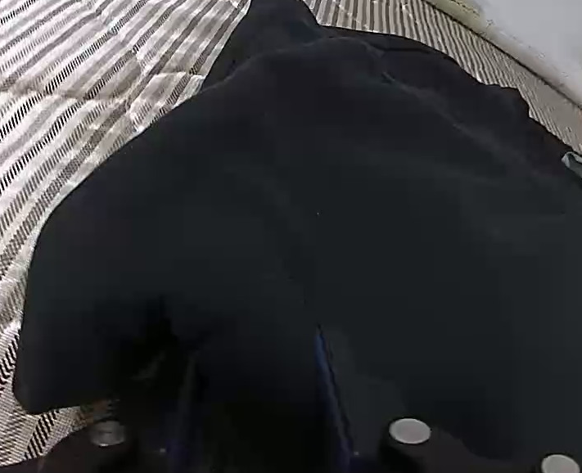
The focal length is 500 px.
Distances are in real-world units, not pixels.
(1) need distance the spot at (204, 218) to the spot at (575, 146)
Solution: 442 millimeters.
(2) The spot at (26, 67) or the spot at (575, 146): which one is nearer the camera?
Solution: The spot at (26, 67).
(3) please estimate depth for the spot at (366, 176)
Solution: 181 millimeters.
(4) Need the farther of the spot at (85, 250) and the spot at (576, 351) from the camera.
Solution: The spot at (576, 351).
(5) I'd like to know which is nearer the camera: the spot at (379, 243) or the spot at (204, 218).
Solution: The spot at (204, 218).
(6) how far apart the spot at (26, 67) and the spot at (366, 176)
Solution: 147 millimeters.
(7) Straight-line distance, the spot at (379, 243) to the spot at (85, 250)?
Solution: 94 millimeters.
